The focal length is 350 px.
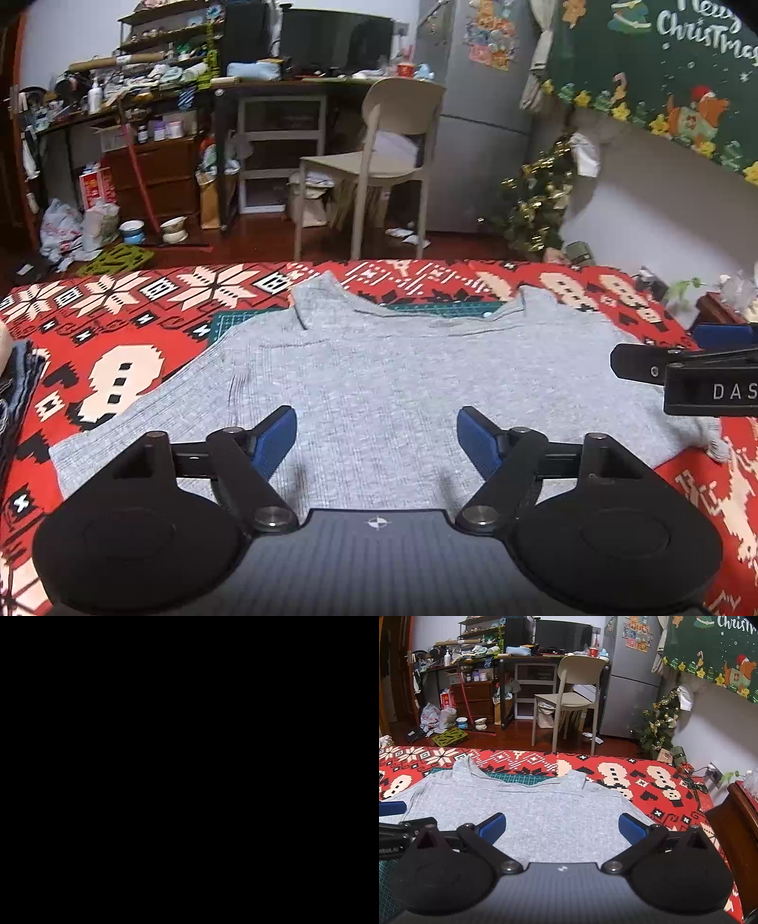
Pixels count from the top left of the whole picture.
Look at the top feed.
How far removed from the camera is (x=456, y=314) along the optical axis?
33.6 cm

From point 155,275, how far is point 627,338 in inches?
20.89

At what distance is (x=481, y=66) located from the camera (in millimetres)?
1191

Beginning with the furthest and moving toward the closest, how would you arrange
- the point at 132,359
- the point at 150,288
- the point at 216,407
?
the point at 150,288 > the point at 132,359 > the point at 216,407

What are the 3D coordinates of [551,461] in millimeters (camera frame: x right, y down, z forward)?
(50, 38, 88)

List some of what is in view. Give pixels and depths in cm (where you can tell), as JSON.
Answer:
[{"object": "red snowflake-and-snowman cloth", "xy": [118, 331], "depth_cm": 26.0}, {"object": "beige chair", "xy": [379, 157]}]

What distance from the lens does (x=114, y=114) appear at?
1.076 metres

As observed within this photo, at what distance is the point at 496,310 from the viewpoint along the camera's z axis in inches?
12.99

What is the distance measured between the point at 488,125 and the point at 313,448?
5.476ft

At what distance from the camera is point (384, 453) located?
20.1 cm

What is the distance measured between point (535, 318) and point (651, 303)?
28.9 cm

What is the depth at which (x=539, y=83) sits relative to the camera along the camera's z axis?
3.572ft

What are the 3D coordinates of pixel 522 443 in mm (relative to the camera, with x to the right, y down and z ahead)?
(42, 33, 92)

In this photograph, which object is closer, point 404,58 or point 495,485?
point 495,485

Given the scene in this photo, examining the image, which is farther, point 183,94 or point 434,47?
point 434,47

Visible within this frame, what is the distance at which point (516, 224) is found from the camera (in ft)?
4.763

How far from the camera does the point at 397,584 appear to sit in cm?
4.4

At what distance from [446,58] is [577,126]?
642 millimetres
